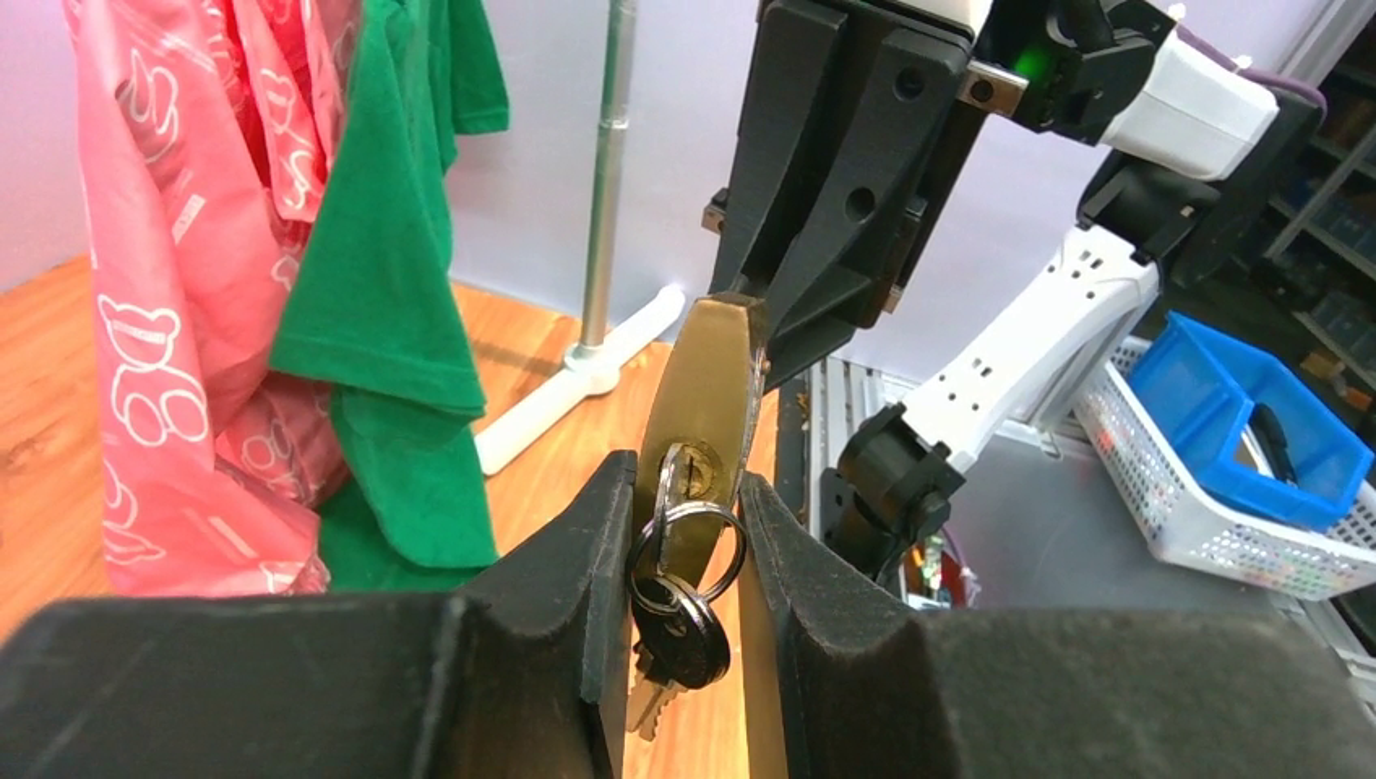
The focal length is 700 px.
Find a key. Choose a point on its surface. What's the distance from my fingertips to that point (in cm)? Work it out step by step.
Where the fingertips would meet: pixel (697, 484), depth ≈ 14.9 cm
Key: pixel (685, 648), depth ≈ 12.1 cm
Ahead = object depth - fingertip depth = 12.1 - 14.9 = -2.8 cm
Right of the fingertips ≈ -0.2 cm
Down from the fingertips ≈ 2.5 cm
Straight-line distance = sqrt(ahead^2 + right^2 + down^2) = sqrt((-2.8)^2 + (-0.2)^2 + 2.5^2) = 3.8 cm
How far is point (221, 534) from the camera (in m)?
0.349
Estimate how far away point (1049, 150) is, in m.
0.689
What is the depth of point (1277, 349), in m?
3.539
